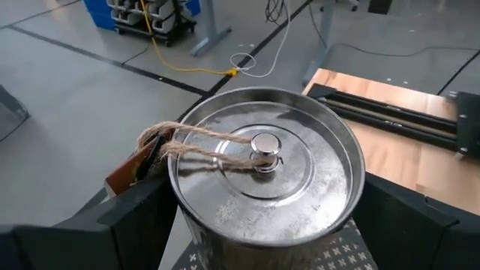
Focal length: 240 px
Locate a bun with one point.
no bun visible
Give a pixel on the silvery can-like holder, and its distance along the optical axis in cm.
(262, 176), 9.5 cm
